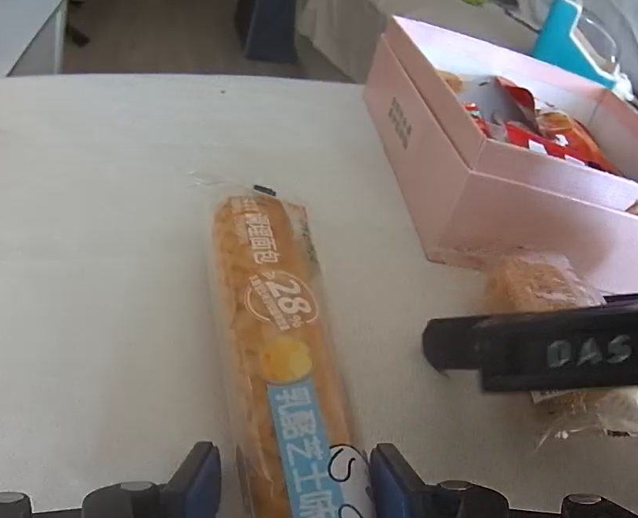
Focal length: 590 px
checking depth order, pixel x=43, y=209 or pixel x=631, y=287 nearer the camera? Tell me briefly.
It's pixel x=43, y=209.
How far apart, point to point, are pixel x=133, y=4 and pixel x=43, y=209, in millimetres? Tell me briefly.
About 2298 mm.
Which is closer to where the photo was taken from, pixel x=474, y=448 or pixel x=133, y=4? Tell me briefly.
Should be pixel x=474, y=448.
Estimate depth: pixel x=136, y=2. Report lengths in millimetres. Tell me briefly.
It's about 2214 mm away.
Please tell me the depth of pixel x=92, y=513 as seen from the camera. Report lengths in millimetres. Tell me briefly.
That's 84 mm.
